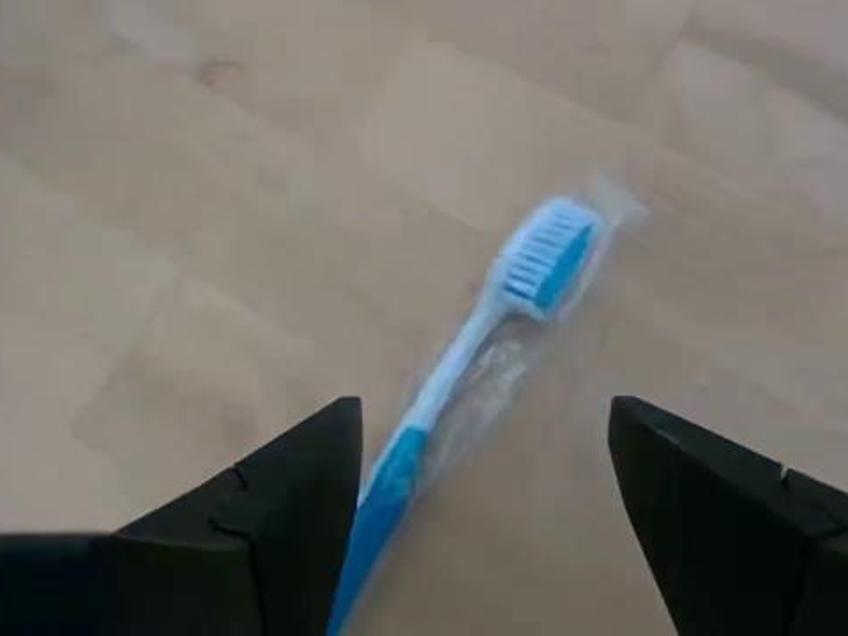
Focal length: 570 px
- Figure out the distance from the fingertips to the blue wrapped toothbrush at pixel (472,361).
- 2.6 cm
